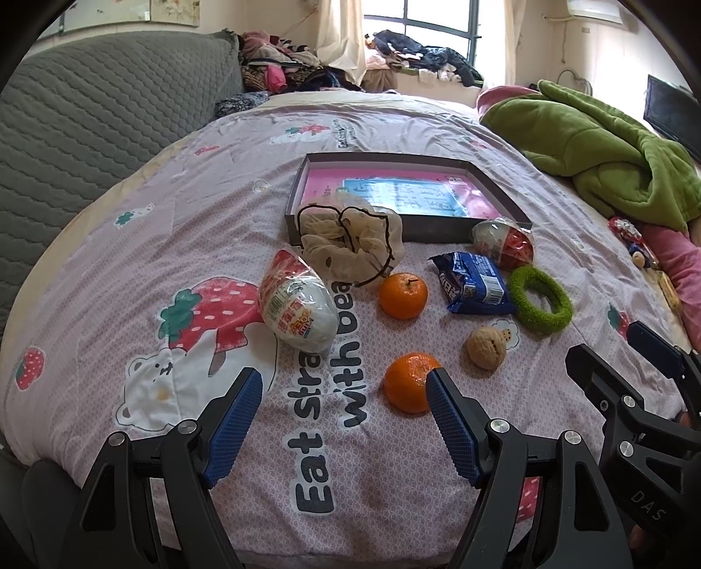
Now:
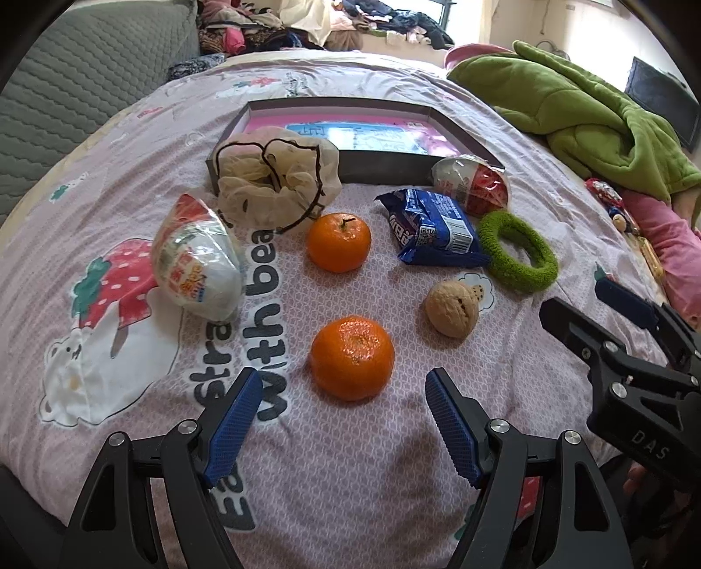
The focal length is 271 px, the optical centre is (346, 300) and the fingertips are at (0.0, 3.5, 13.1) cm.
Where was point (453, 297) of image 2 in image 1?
[487, 339]
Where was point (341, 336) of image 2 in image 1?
[410, 365]
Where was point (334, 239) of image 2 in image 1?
[402, 294]
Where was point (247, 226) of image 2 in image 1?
[327, 277]
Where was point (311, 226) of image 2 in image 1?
[382, 282]
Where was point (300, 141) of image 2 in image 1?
[371, 210]
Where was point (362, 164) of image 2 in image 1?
[415, 226]
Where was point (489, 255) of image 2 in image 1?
[516, 305]
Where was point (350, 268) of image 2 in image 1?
[411, 316]
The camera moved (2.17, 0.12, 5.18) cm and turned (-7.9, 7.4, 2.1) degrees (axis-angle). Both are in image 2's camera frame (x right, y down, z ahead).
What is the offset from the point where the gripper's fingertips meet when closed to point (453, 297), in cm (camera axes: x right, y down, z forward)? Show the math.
Match in image 1: (487, 339)
Lens distortion: too large to triangulate
Depth ≈ 13.9 cm
Right of the camera ≈ 5.8 cm
Down from the camera ≈ -0.1 cm
Offset = (right, down, depth) − fingertips = (5.8, -0.1, 13.9) − (0.0, 3.5, 13.1) = (5.8, -3.6, 0.8) cm
Would the fingertips close on that exact spot? no
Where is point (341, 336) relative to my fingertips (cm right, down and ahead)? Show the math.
Match in image 1: (410, 365)
Lens distortion: too large to triangulate
Depth ≈ 12.0 cm
Right of the camera = (x − centre x) × depth ÷ focal length = (341 − 346) × 12.0 ÷ 271 = -0.2 cm
Down from the camera = (y − centre y) × depth ÷ focal length = (336 − 300) × 12.0 ÷ 271 = 1.6 cm
Offset = (right, down, depth) − fingertips = (-0.2, 1.6, 12.0) − (0.0, 3.5, 13.1) = (-0.2, -1.9, -1.1) cm
Would the fingertips close on that exact spot? no
